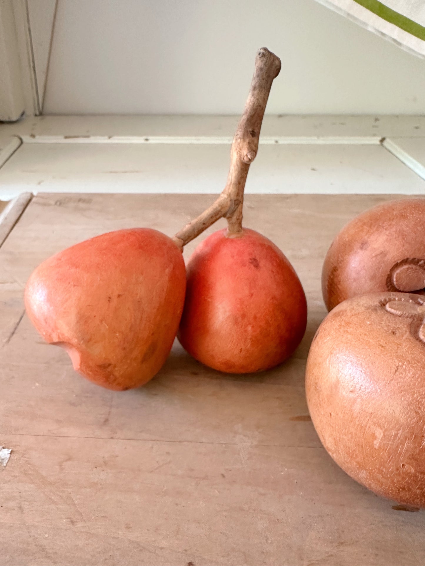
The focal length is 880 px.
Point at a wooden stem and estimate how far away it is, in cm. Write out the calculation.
Location: (239, 154)
Edge pixels: (181, 247), (275, 55)
Size in pixels = √((275 - 181)² + (247 - 55)²) = 214 px
True size ≈ 9.8 cm
Depth = focal length × true size / size in pixels = 880 × 9.8 / 214 = 40.3 cm
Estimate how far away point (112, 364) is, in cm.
38.3
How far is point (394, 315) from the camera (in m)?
0.35
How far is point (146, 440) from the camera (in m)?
0.39
